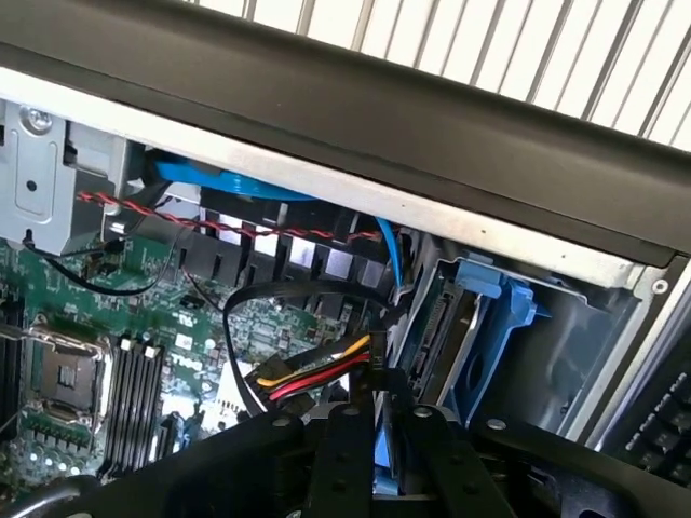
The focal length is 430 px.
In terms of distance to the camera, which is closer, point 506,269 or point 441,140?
point 441,140

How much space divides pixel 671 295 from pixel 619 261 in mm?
28

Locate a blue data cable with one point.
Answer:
(393, 254)

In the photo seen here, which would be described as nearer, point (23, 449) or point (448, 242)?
point (448, 242)

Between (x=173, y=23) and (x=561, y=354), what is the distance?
0.205 m

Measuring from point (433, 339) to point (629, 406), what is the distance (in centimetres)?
25.9

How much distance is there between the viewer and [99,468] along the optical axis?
15.32 inches

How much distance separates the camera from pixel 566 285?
160 millimetres

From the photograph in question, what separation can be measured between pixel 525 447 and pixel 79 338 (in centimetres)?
37.5

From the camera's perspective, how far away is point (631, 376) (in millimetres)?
152

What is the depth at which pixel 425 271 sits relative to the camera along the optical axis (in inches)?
7.15

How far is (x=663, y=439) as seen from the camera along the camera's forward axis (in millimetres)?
305

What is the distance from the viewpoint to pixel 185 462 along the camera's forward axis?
0.085m

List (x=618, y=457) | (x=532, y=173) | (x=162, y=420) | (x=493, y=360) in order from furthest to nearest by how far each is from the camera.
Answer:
1. (x=162, y=420)
2. (x=618, y=457)
3. (x=493, y=360)
4. (x=532, y=173)

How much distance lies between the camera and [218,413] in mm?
361

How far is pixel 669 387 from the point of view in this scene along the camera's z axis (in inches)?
12.16

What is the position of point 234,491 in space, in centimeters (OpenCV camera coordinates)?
(-2.4, 4.9, 9.0)

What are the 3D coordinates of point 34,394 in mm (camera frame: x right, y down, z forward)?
(-280, 118, 378)
